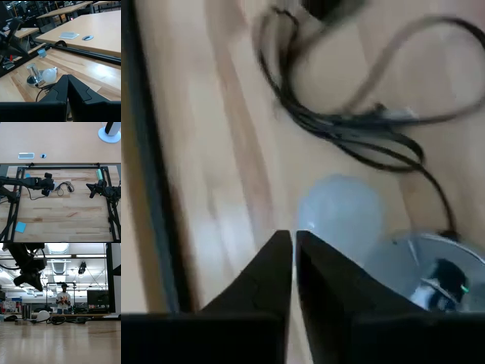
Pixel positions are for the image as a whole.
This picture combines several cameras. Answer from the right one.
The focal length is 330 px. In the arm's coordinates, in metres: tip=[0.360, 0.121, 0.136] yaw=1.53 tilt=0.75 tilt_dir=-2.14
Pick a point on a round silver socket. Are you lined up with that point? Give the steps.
Round silver socket: at (434, 282)
Going straight down, the gripper lands at: (413, 216)
Error right in the image ≈ 0.015 m
Error up in the image ≈ -0.039 m
Image right, in the arm's axes = (cos(yaw), sin(yaw)) = (cos(1.53), sin(1.53)) = (0.041, 0.999)
Image up, in the arm's axes = (-sin(yaw), cos(yaw)) = (-0.999, 0.041)
Move = error right × image right + error up × image up = 0.015 × (0.041, 0.999) + (-0.039) × (-0.999, 0.041) = (0.040, 0.013) m
New position = tip + move = (0.360, 0.121) + (0.040, 0.013) = (0.400, 0.134) m
Distance to move = √(0.040² + 0.013²) = 0.042 m
Lined up (within 0.02 m)? 0.042 ≥ 0.02, so no
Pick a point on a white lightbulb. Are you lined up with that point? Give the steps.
White lightbulb: at (340, 210)
Going straight down, the gripper lands at: (413, 216)
Error right in the image ≈ -0.050 m
Error up in the image ≈ 0.003 m
Image right, in the arm's axes = (cos(yaw), sin(yaw)) = (cos(1.53), sin(1.53)) = (0.041, 0.999)
Image up, in the arm's axes = (-sin(yaw), cos(yaw)) = (-0.999, 0.041)
Move = error right × image right + error up × image up = -0.050 × (0.041, 0.999) + 0.003 × (-0.999, 0.041) = (-0.005, -0.050) m
New position = tip + move = (0.360, 0.121) + (-0.005, -0.050) = (0.355, 0.071) m
Distance to move = √((-0.005)² + (-0.050)²) = 0.050 m
Lined up (within 0.02 m)? 0.050 ≥ 0.02, so no
